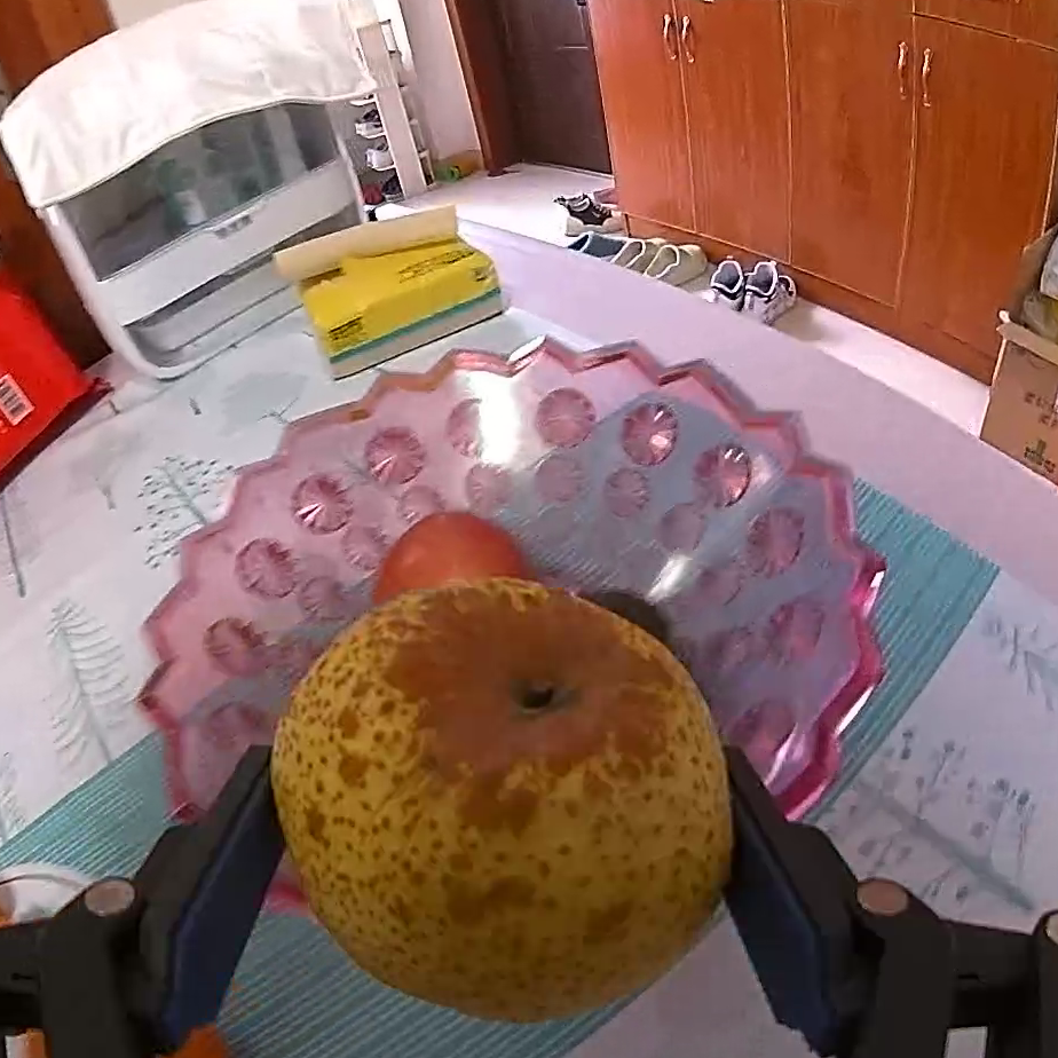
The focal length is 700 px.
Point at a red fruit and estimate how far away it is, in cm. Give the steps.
Pixel: (443, 549)
Opposite edges: (383, 562), (514, 541)
Apparent size = sqrt((514 - 383)^2 + (562 - 541)^2) = 133 px
Physical size ≈ 5.1 cm
Depth = focal length * physical size / apparent size = 700 * 5.1 / 133 = 26.8 cm
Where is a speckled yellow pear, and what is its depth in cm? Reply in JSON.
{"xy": [500, 775], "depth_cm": 7.7}
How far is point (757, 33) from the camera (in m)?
1.271
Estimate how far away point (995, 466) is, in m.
0.313
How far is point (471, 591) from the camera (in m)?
0.103
